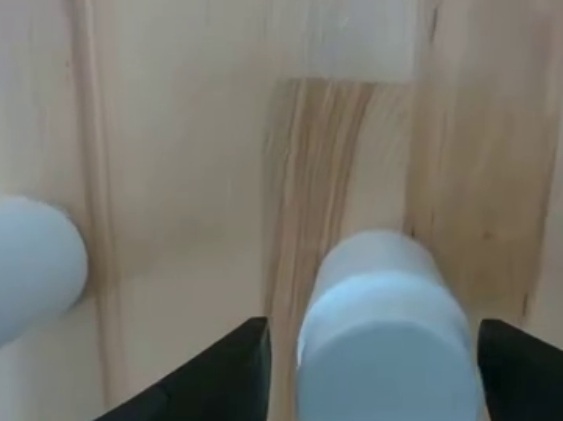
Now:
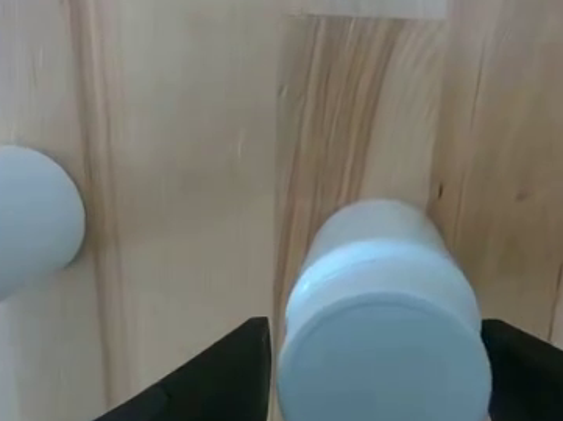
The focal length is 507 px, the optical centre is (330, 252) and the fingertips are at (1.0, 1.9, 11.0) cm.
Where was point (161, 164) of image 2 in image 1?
[158, 211]
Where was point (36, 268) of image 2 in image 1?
[43, 310]
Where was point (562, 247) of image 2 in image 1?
[525, 279]
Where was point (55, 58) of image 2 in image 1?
[60, 117]
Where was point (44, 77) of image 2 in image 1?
[50, 134]
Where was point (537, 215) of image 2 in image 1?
[502, 252]
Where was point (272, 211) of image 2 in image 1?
[259, 249]
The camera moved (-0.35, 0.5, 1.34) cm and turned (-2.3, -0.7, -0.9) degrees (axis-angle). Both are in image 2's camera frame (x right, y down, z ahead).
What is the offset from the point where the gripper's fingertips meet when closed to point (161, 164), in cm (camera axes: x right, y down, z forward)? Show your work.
Same point in image 1: (158, 211)
Lens distortion: small
Corrected for the turn = (158, 211) rotated by (2.3, 0.7, 0.9) degrees = (165, 188)
Disparity in y = 188 - 164 = 24 px
Pixels from centre = 188 - 252 = -64 px
Depth = (focal length * move down - pixels from centre * move ahead) / disparity = (507 * 0.5 - (-64) * 1.34) / 24 = (253.5 - (-85.76)) / 24 = 339.26 / 24 = 14.1 cm
Right of the camera = (x - centre x) * depth / focal length = (161 - 330) * 14.1 / 507 = -4.7 cm
Down from the camera = (y - centre y) * depth / focal length = (164 - 252) * 14.1 / 507 = -2.4 cm
Offset = (right, down, depth) - fingertips = (-4.7, -2.4, 14.1) - (1.0, 1.9, 11.0) = (-5.7, -4.3, 3.1) cm
Between the fingers? no
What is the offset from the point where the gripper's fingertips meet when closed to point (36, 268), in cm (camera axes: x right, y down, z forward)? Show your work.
Same point in image 1: (43, 310)
Lens distortion: small
Corrected for the turn = (43, 310) rotated by (2.3, 0.7, 0.9) degrees = (51, 285)
Disparity in y = 285 - 268 = 17 px
Pixels from centre = 285 - 252 = 33 px
Depth = (focal length * move down - pixels from centre * move ahead) / disparity = (507 * 0.5 - 33 * 1.34) / 17 = (253.5 - 44.22) / 17 = 209.28 / 17 = 12.3 cm
Right of the camera = (x - centre x) * depth / focal length = (36 - 330) * 12.3 / 507 = -7.1 cm
Down from the camera = (y - centre y) * depth / focal length = (268 - 252) * 12.3 / 507 = 0.4 cm
Offset = (right, down, depth) - fingertips = (-7.1, 0.4, 12.3) - (1.0, 1.9, 11.0) = (-8.1, -1.5, 1.3) cm
Between the fingers? no
